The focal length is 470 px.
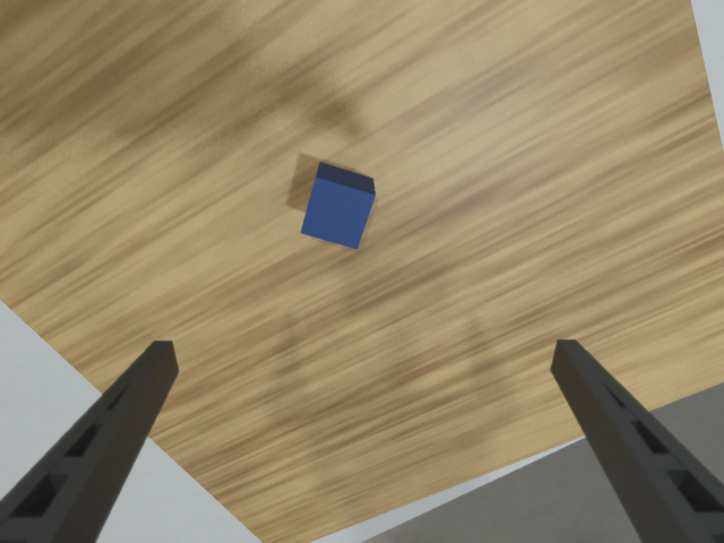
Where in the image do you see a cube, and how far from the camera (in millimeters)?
[338, 206], 202 millimeters

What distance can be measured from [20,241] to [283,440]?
0.184 metres

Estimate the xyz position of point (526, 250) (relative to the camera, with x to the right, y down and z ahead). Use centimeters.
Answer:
(8.5, -1.1, 24.2)

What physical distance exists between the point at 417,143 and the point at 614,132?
0.297ft

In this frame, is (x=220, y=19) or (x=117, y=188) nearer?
(x=220, y=19)

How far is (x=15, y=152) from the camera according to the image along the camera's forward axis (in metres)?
0.215

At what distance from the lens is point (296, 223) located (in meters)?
0.233

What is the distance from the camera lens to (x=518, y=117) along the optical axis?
0.212m

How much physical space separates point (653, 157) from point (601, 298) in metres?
0.077

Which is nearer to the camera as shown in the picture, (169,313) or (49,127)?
(49,127)

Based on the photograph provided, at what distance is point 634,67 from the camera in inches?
7.99

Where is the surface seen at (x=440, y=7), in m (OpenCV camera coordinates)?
(0.032, -0.108, 0.192)

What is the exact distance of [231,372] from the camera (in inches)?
10.81

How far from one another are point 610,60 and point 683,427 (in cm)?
165.0

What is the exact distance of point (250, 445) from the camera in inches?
11.85

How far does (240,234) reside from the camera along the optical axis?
23.5 centimetres

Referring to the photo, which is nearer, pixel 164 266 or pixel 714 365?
pixel 164 266

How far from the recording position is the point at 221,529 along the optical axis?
13.35 inches
